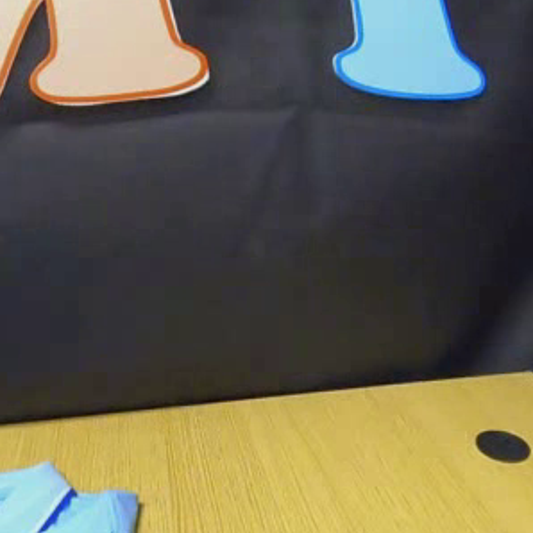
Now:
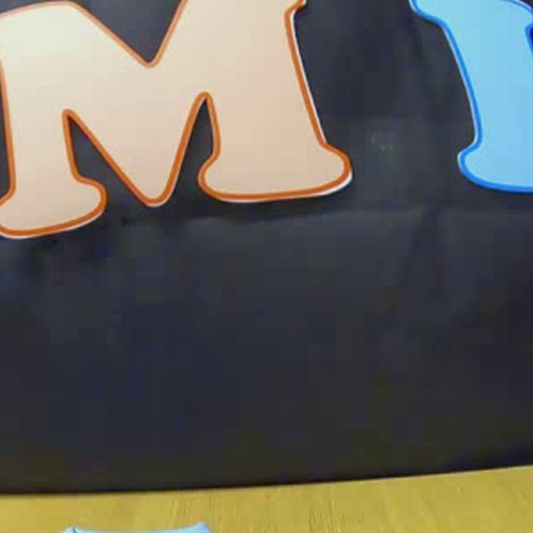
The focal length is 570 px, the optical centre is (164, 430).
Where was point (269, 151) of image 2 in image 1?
[113, 50]
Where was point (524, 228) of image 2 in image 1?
[405, 135]
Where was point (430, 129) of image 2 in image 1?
[303, 30]
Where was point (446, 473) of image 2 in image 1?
[313, 395]
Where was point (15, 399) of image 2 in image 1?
out of view
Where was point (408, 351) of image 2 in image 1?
[267, 265]
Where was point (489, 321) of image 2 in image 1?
[360, 232]
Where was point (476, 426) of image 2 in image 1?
[346, 345]
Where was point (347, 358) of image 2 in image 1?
[198, 274]
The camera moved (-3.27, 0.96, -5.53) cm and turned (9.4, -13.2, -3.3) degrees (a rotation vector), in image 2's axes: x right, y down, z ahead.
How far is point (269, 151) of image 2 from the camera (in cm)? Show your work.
Same point in image 1: (113, 50)
Lens distortion: too large to triangulate
Estimated depth ≈ 47.3 cm
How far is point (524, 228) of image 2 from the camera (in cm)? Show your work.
Same point in image 1: (405, 135)
Lens distortion: too large to triangulate
Estimated depth ≈ 46.8 cm
